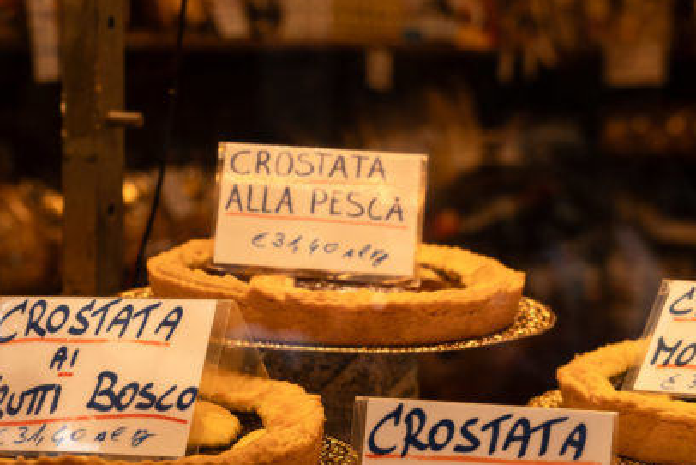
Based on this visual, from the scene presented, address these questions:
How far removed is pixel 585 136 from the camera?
14.4 ft

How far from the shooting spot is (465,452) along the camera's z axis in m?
0.94

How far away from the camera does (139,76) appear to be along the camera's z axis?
1657 mm

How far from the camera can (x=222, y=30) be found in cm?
258

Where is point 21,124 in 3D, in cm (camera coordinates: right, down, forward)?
(-54, -18, 235)

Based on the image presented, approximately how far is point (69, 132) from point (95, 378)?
21.1 inches

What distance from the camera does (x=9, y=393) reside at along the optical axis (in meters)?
1.01

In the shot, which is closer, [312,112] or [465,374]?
[465,374]

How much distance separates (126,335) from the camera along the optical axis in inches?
40.2

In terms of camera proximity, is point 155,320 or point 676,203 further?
point 676,203

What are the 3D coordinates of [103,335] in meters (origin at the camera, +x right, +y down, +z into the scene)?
(-0.18, 0.07, 1.02)

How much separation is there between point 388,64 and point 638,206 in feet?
5.15

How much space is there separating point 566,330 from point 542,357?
2.73 feet

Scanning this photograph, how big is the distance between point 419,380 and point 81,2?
51 centimetres

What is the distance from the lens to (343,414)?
4.25 feet

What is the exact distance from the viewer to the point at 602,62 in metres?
4.52

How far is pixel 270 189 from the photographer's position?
1386mm

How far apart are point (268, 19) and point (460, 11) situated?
90cm

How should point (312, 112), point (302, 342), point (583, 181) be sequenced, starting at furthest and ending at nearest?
point (583, 181), point (312, 112), point (302, 342)

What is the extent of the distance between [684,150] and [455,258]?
131 inches

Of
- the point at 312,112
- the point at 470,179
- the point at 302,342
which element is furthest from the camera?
the point at 470,179

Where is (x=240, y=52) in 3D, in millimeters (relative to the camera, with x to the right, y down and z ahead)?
(-205, -343, 2748)

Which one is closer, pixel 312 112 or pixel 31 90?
pixel 31 90
